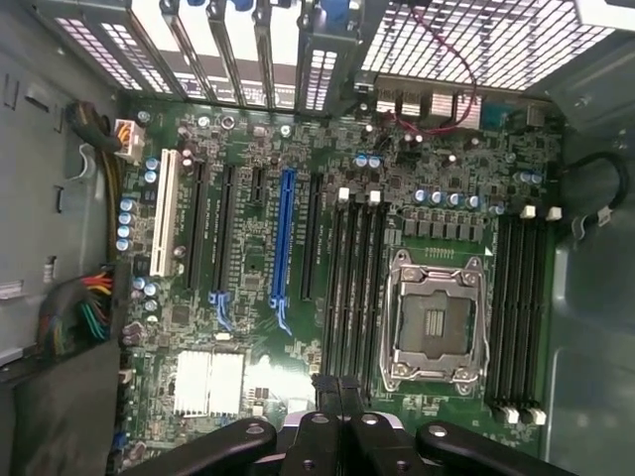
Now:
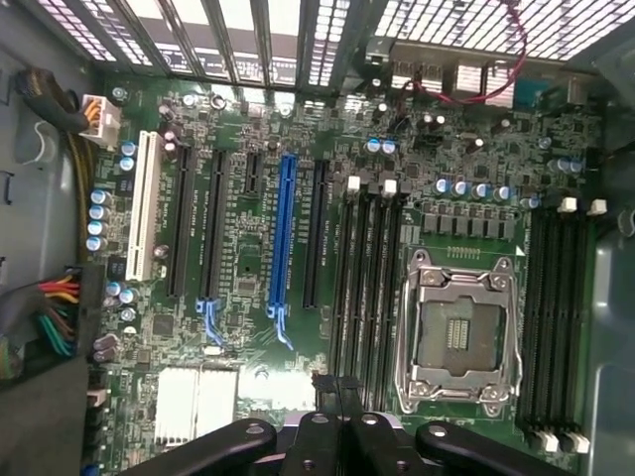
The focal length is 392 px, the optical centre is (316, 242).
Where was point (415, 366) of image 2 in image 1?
[397, 350]
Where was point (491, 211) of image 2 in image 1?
[464, 217]
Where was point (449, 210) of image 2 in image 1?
[427, 216]
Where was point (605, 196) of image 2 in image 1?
[561, 204]
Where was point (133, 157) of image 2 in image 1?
[156, 171]
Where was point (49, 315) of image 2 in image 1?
[89, 304]
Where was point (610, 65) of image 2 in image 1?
[559, 95]
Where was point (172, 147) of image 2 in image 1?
[189, 162]
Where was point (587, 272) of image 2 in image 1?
[548, 269]
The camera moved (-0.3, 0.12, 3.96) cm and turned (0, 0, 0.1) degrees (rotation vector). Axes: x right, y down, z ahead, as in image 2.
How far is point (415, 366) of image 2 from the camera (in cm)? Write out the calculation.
In image 1: (397, 350)
Lens distortion: small
With the camera's turn undone = (397, 350) rotated by (0, 0, -0.1) degrees = (397, 350)
Shift in x = 397 − 415 = -18 px
Pixels from centre = 397 − 316 = 81 px
Depth = (focal length × move right − pixels from centre × move ahead) / shift = (392 × (-0.3) − 81 × 3.96) / (-18) = (-117.6 − 320.76) / (-18) = -438.36 / (-18) = 24.4 cm
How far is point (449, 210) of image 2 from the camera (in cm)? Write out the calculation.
In image 1: (427, 216)
Lens distortion: small
With the camera's turn undone = (427, 216) rotated by (0, 0, -0.1) degrees = (427, 216)
Shift in x = 427 − 449 = -22 px
Pixels from centre = 427 − 316 = 111 px
Depth = (focal length × move right − pixels from centre × move ahead) / shift = (392 × (-0.3) − 111 × 3.96) / (-22) = (-117.6 − 439.56) / (-22) = -557.16 / (-22) = 25.3 cm
